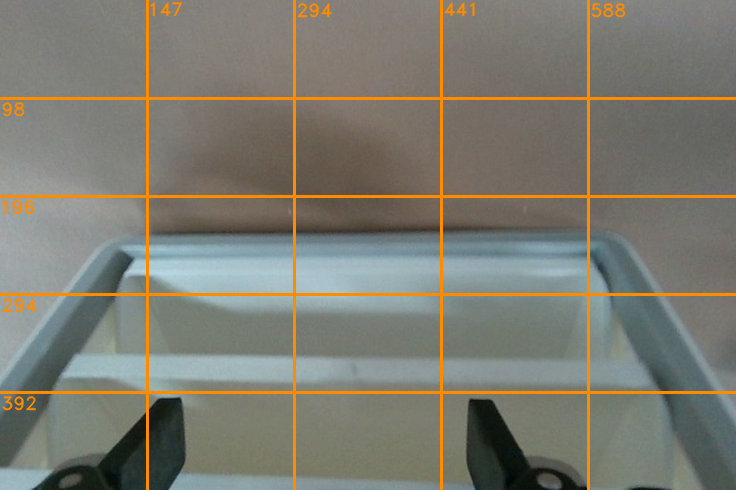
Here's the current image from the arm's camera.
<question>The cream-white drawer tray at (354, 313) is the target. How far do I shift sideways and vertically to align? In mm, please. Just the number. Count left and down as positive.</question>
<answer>-9, -13</answer>
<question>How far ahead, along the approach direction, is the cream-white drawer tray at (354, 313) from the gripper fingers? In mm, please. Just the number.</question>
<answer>110</answer>
